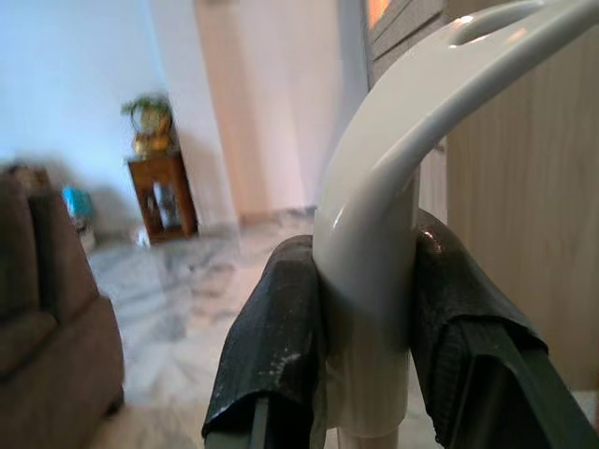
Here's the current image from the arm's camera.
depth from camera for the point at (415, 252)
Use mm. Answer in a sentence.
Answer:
The estimated depth of the point at (415, 252) from the camera is 71 millimetres.
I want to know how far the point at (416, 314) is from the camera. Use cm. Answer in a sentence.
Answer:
From the lens, the point at (416, 314) is about 6.8 centimetres away.
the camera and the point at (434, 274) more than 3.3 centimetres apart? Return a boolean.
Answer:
True
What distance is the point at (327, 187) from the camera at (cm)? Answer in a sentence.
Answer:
From where the picture was taken, the point at (327, 187) is about 7.2 centimetres away.
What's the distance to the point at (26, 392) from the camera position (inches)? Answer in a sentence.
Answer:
The point at (26, 392) appears at a camera distance of 35.0 inches.
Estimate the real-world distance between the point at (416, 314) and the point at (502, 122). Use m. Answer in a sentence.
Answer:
The distance from the point at (416, 314) to the point at (502, 122) is 0.973 metres.
